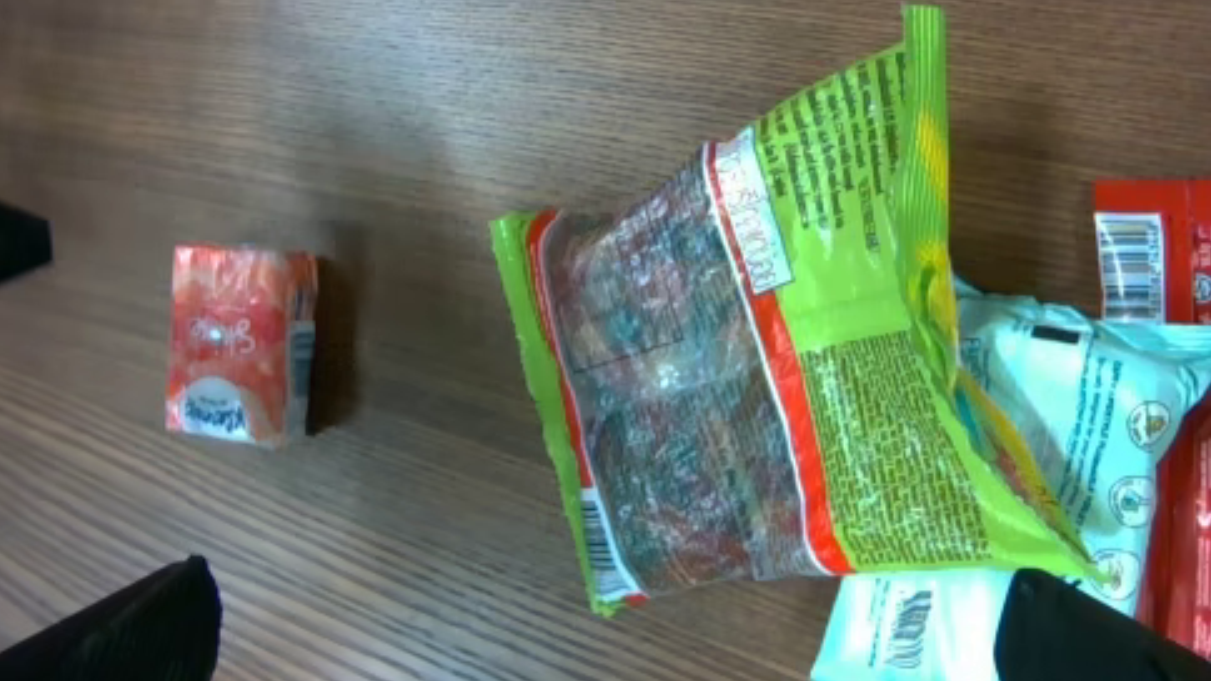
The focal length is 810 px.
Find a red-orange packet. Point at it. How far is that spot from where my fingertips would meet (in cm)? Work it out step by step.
Where the fingertips would meet: at (606, 606), depth ≈ 9.5 cm
Red-orange packet: at (241, 286), depth ≈ 29.9 cm
Ahead = object depth - fingertip depth = 29.9 - 9.5 = 20.4 cm
Right of the fingertips ≈ -13.5 cm
Down from the fingertips ≈ -4.3 cm
Distance = sqrt(ahead^2 + right^2 + down^2) = sqrt(20.4^2 + (-13.5)^2 + (-4.3)^2) = 24.8 cm
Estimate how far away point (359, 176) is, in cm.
31.7
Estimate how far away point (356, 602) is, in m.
0.316
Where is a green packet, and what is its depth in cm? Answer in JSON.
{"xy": [779, 444], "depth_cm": 22.0}
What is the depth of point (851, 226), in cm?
20.5
